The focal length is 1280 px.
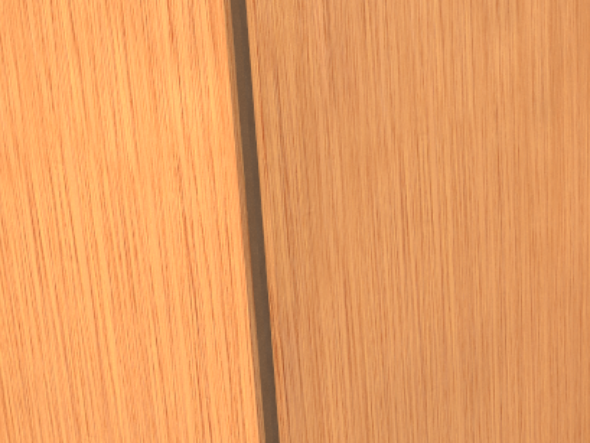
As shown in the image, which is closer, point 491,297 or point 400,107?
point 400,107

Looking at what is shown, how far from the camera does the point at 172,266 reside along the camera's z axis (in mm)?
655

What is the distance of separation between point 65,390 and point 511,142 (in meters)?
0.31

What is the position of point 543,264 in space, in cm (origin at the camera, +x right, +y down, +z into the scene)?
(17, 3, 86)

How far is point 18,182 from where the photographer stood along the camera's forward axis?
28.1 inches

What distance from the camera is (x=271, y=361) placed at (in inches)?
25.2

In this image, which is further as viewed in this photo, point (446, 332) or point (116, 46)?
point (446, 332)

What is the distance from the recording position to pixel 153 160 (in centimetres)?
65

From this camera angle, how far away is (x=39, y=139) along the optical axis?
69 centimetres

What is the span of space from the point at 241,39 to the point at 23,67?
0.14m

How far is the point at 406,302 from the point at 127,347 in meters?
0.16

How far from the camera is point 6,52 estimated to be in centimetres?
70

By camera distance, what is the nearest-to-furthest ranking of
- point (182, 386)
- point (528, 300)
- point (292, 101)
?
point (292, 101) < point (182, 386) < point (528, 300)

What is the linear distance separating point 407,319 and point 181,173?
167 millimetres

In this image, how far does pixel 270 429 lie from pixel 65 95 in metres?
0.20

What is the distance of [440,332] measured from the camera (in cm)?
76

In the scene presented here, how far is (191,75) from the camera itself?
0.62 meters

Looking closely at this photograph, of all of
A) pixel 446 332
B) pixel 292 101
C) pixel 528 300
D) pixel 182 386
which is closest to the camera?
pixel 292 101

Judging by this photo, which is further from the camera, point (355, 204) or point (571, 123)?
point (571, 123)

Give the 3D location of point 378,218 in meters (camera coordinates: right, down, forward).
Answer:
(0.05, 0.00, 0.69)

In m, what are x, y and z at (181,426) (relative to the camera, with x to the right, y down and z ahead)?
(-0.06, 0.11, 0.68)

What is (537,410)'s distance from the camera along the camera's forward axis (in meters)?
0.87

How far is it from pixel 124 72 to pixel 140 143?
3 cm
